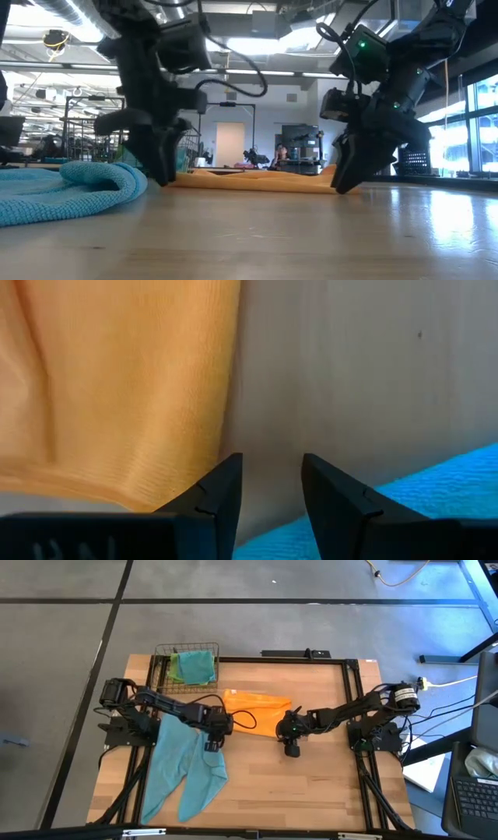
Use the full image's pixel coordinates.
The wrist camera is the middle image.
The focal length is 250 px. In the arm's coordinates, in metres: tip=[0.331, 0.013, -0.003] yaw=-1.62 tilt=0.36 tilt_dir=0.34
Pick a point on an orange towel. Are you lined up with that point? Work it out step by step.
Orange towel: at (117, 381)
Going straight down, the gripper lands at: (275, 464)
Gap right in the image: about -0.075 m
Gap up in the image: about 0.038 m
Image right, in the arm's axes = (cos(yaw), sin(yaw)) = (cos(-1.62), sin(-1.62)) = (-0.049, -0.999)
Image up, in the arm's axes = (-sin(yaw), cos(yaw)) = (0.999, -0.049)
Move = gap right * image right + gap up * image up = -0.075 * (-0.049, -0.999) + 0.038 * (0.999, -0.049) = (0.042, 0.073) m
Goal = tip + move = (0.331, 0.013) + (0.042, 0.073) = (0.373, 0.086) m
Length of the move = sqrt(0.042^2 + 0.073^2) = 0.084 m
Lined up (within 0.02 m)? 0.084 >= 0.02, so no
